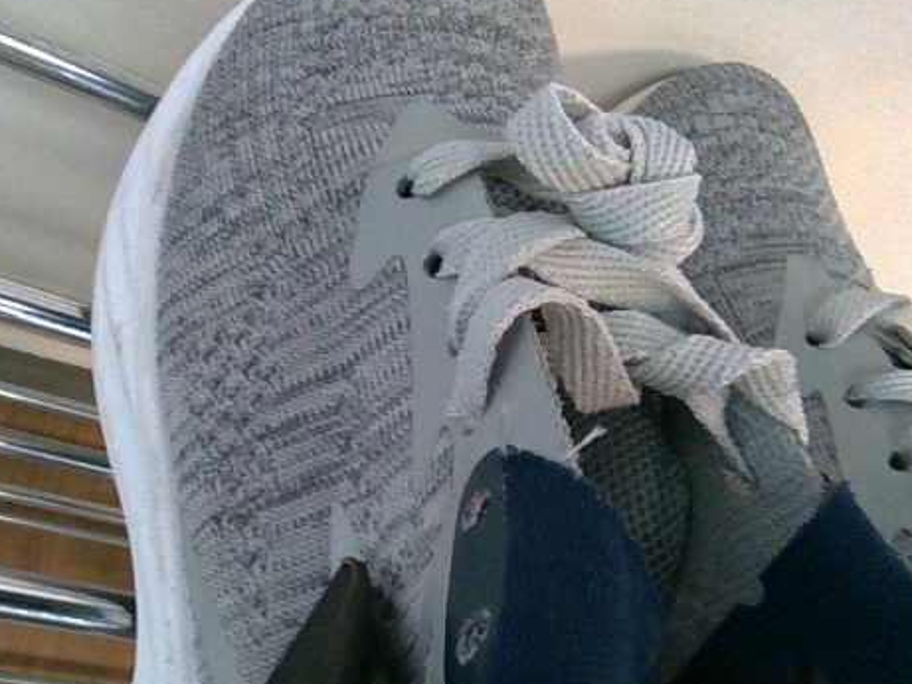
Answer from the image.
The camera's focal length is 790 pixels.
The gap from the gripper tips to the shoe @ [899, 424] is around 9 cm.
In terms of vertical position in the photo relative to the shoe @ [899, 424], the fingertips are further down.
